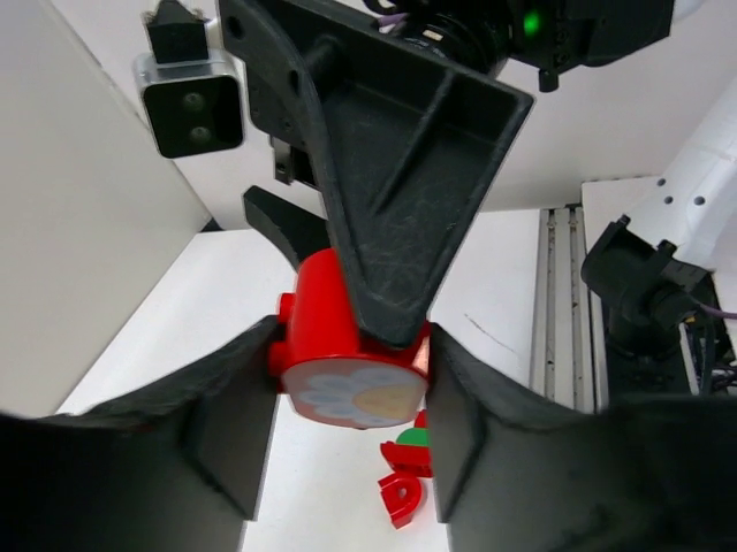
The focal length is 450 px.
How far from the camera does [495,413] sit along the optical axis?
2.86 inches

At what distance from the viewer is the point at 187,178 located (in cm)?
92.7

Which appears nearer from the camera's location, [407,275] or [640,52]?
[407,275]

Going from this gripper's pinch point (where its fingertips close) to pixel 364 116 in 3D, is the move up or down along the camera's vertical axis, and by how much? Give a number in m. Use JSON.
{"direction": "up", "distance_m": 0.065}

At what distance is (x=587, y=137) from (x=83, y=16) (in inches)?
30.96

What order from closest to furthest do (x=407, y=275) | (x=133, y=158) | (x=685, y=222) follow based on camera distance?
1. (x=407, y=275)
2. (x=685, y=222)
3. (x=133, y=158)

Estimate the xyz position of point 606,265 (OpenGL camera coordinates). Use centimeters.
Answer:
(21.4, 1.4, -40.5)

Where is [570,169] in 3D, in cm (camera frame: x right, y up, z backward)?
(30.7, 16.8, -68.4)

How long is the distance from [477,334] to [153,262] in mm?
637

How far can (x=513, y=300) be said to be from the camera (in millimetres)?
577

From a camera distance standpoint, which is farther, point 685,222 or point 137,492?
point 685,222

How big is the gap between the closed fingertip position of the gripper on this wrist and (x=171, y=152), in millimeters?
132

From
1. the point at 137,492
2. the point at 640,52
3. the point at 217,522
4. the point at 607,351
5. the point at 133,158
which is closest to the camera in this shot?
the point at 137,492

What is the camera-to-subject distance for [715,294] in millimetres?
499

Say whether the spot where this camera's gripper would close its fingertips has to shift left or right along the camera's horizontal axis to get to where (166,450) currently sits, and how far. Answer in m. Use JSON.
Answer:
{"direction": "left", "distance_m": 0.023}

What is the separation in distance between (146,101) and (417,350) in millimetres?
158

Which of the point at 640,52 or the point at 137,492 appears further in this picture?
the point at 640,52

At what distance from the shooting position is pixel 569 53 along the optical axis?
0.216 metres

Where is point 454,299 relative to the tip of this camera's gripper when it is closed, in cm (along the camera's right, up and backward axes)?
(12.1, -0.9, -46.0)

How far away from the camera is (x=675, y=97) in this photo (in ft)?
1.869

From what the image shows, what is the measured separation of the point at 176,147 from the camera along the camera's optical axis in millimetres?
211

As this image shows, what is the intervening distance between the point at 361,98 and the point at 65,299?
0.755m

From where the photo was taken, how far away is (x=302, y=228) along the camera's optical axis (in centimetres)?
20.2

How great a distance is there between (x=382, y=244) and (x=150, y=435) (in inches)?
2.67

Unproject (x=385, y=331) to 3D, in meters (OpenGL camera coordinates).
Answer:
(0.004, -0.011, -0.101)

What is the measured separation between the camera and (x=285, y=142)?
19.3 centimetres

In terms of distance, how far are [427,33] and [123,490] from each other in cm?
19.4
